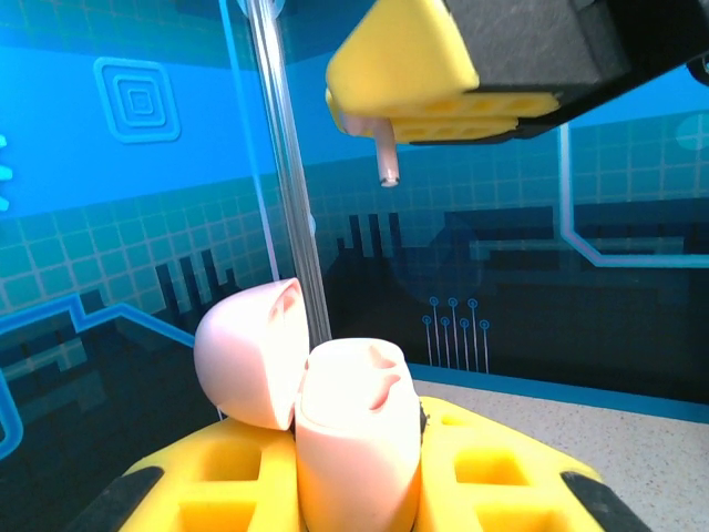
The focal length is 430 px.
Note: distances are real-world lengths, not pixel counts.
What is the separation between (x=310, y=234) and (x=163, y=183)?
0.32m

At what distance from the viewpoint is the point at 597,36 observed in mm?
107

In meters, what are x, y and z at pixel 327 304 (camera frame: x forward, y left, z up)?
(0.945, 0.059, -0.085)

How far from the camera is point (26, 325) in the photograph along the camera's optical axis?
51.0 cm

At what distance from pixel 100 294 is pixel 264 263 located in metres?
0.31

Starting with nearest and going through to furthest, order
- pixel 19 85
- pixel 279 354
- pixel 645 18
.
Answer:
pixel 279 354 → pixel 645 18 → pixel 19 85

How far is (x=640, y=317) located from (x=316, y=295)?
1.921 ft

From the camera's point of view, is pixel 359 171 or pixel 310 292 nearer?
pixel 359 171

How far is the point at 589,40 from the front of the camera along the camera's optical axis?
4.18 inches

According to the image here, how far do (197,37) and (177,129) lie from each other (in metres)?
0.17

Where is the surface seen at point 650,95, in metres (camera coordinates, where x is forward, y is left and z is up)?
(0.552, -0.384, 0.219)

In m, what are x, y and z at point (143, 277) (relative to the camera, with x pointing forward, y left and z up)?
(0.635, 0.312, -0.018)

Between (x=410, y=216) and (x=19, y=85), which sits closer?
(x=19, y=85)

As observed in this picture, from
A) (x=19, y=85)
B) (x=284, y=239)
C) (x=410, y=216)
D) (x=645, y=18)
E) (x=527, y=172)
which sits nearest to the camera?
(x=645, y=18)

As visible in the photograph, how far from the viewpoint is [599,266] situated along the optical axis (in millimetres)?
641

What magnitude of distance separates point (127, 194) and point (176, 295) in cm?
16.9

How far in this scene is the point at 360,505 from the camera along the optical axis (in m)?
0.06

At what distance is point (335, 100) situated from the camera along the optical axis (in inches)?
4.77

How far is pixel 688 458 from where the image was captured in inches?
20.38

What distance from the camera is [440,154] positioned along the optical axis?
0.72 metres

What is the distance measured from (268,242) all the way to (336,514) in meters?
0.81

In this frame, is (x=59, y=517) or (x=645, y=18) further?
(x=59, y=517)

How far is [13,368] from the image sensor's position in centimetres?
49.9
